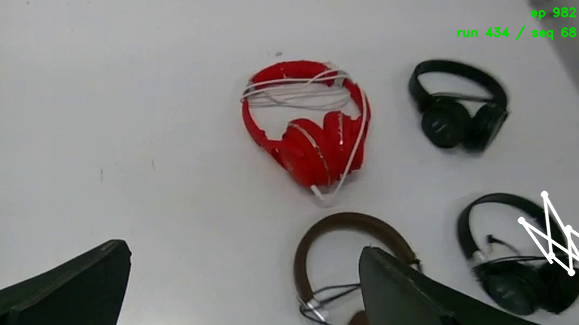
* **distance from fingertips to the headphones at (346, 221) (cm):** 41
